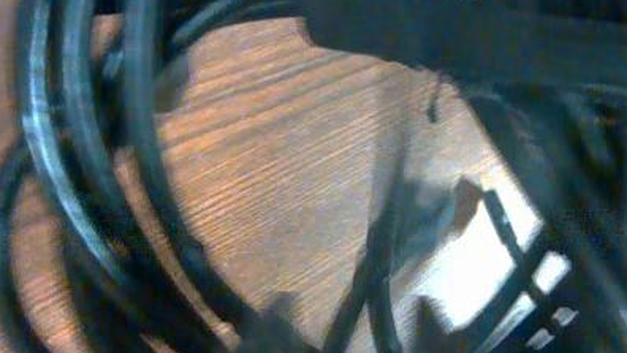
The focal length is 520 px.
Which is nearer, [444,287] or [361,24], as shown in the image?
[361,24]

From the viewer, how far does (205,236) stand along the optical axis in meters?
0.22

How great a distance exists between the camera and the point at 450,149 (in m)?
0.27

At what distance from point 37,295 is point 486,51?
0.18 metres

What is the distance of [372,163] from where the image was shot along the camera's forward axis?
0.819ft

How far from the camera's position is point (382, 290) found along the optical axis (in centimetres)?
23.2

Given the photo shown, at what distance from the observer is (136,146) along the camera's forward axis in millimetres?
89

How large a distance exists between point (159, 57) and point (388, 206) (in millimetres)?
175

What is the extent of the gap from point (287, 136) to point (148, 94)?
0.15 meters

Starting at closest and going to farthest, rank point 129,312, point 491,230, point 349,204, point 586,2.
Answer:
point 586,2, point 129,312, point 349,204, point 491,230

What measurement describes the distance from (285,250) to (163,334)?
118 mm

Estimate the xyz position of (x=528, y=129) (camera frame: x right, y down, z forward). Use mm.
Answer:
(35, -8, 82)

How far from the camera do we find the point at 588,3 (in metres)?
0.07

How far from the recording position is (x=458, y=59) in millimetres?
73

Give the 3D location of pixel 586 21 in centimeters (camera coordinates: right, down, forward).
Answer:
(3.7, -2.1, 6.6)

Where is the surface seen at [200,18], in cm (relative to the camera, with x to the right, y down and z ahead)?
(-1.9, -2.7, 8.6)

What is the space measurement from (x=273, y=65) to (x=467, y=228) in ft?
0.41

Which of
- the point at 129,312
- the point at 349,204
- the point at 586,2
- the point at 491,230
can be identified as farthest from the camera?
the point at 491,230

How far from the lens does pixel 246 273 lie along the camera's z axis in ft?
0.71

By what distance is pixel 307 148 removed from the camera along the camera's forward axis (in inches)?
9.47

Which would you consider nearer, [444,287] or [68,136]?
[68,136]

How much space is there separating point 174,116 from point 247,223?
0.06 metres

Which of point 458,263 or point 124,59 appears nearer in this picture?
point 124,59
